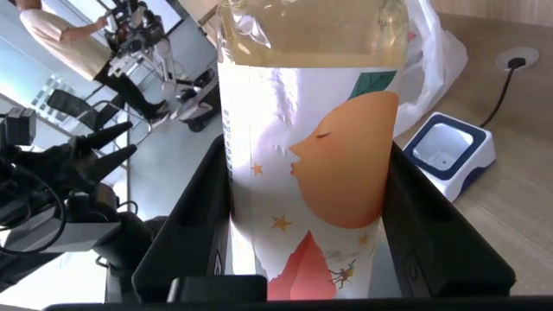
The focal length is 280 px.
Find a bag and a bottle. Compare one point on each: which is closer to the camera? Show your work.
Bag: pixel (436, 52), depth: about 50.8 cm
Bottle: pixel (314, 52), depth: about 7.9 cm
Comparison: 7.9 < 50.8
Closer to the camera: bottle
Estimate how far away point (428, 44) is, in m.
0.540
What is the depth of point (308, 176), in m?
0.090
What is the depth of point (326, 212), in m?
0.094
